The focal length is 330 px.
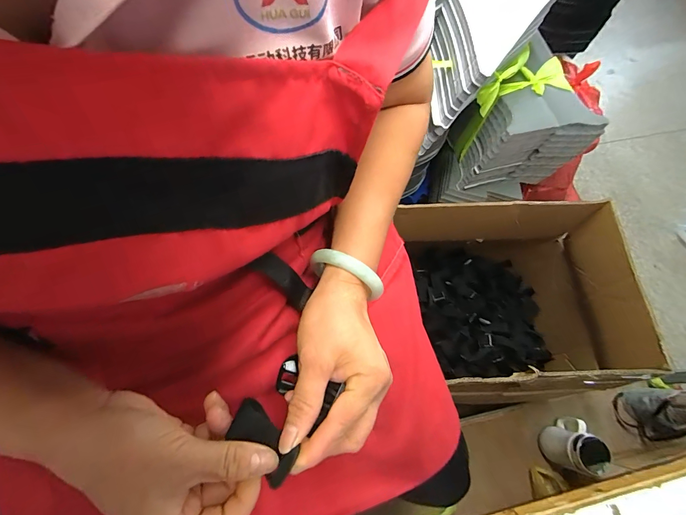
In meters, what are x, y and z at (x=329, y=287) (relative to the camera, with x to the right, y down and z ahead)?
(-0.011, 0.024, 0.264)

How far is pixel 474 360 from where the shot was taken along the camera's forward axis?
2.526 feet

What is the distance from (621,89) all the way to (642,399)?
1337mm

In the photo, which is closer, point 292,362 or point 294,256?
point 292,362

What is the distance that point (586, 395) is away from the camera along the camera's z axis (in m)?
0.839

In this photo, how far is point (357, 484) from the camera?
1.163 ft

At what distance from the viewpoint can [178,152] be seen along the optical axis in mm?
169

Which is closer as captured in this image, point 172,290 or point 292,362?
point 172,290

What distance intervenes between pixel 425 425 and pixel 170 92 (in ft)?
1.211

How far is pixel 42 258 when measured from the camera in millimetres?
163

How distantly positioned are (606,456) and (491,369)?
0.266 metres

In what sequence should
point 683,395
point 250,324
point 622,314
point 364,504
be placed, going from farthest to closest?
point 683,395
point 622,314
point 364,504
point 250,324

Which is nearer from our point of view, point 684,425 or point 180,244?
point 180,244

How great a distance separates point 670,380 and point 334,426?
101.0 cm

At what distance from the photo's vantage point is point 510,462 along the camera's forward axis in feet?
2.573

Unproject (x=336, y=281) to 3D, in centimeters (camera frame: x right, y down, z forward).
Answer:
(-0.5, 1.9, 26.5)

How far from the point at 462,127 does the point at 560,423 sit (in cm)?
77.1

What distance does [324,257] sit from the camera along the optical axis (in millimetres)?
279

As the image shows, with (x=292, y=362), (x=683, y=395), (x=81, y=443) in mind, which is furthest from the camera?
(x=683, y=395)

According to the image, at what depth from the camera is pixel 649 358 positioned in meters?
0.583

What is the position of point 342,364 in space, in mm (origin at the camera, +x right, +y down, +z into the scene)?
(0, 74, 231)

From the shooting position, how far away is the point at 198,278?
204 mm

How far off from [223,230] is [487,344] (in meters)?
0.753
